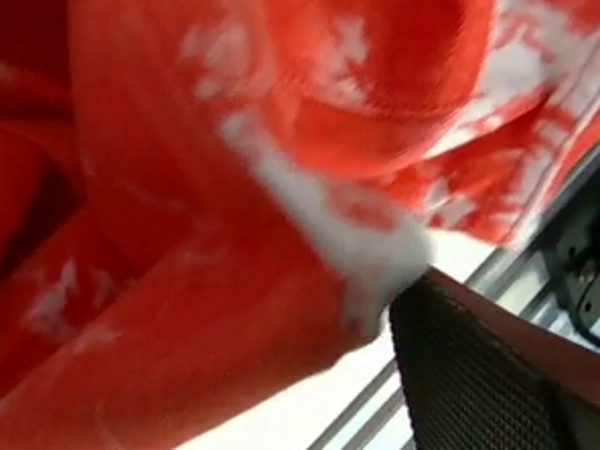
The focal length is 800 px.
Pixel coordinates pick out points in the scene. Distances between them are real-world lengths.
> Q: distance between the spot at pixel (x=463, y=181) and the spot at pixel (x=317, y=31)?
Approximately 2.9 in
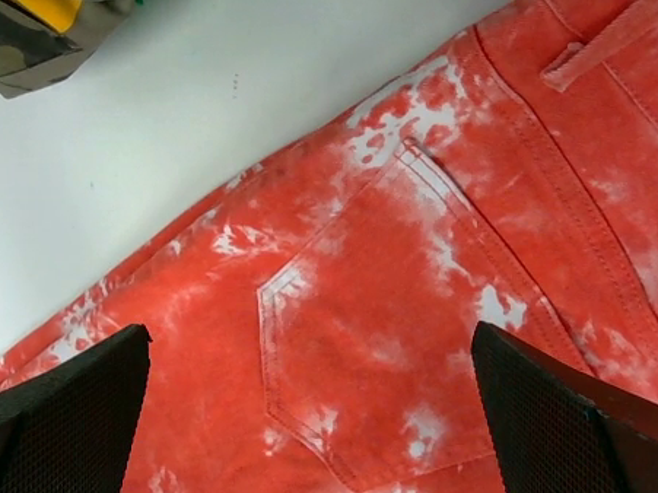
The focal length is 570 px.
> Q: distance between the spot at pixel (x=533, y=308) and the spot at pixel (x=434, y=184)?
Approximately 2.8 in
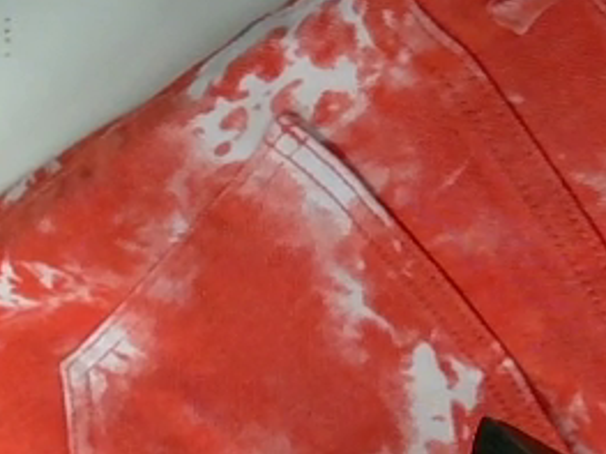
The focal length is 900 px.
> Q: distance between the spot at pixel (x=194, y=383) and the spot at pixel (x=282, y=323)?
Approximately 1.5 in
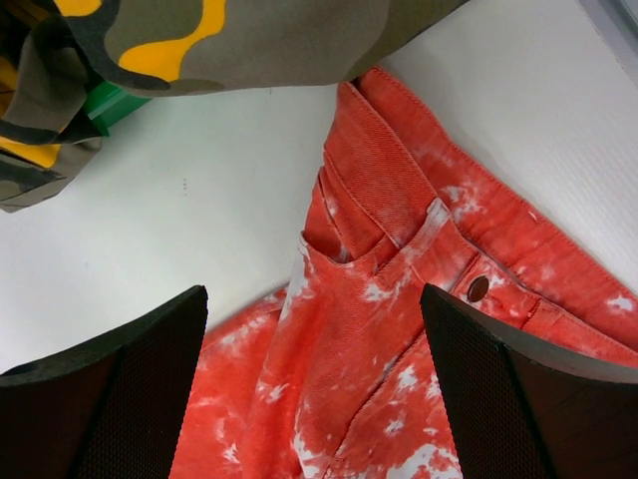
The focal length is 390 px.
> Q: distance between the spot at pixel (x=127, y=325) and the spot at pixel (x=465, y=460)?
Approximately 4.0 in
